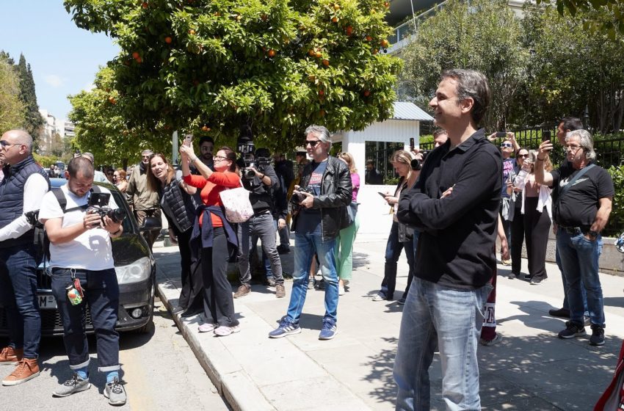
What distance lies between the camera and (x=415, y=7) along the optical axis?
35.9 meters

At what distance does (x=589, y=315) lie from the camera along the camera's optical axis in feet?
17.0

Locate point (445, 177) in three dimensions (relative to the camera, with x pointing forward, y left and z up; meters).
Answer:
(2.62, -0.64, 0.13)

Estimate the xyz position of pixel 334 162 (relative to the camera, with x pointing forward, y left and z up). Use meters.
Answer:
(5.41, -0.22, 0.43)

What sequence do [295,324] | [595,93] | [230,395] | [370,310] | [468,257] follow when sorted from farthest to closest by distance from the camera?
[595,93]
[370,310]
[295,324]
[230,395]
[468,257]

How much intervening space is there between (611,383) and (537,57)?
22.8 m

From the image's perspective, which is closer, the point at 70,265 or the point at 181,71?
the point at 70,265

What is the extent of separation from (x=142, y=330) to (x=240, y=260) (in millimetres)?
1642

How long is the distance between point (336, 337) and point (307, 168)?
5.66 feet

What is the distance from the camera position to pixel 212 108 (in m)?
6.96

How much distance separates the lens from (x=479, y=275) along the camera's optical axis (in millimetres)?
2547

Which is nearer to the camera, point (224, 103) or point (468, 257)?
point (468, 257)

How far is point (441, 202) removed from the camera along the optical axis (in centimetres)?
247

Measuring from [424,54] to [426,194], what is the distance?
2286 centimetres

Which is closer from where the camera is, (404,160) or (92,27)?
(404,160)

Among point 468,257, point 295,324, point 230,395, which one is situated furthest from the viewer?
point 295,324

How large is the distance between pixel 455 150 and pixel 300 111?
542 cm

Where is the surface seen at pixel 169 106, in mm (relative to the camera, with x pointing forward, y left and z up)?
(7422, 1953, 1350)

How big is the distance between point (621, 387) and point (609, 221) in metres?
7.26

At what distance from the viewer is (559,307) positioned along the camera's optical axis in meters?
6.44

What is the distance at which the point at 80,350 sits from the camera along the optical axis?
4.27 m

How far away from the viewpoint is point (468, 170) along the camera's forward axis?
2.50 meters

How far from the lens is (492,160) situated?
8.28 feet
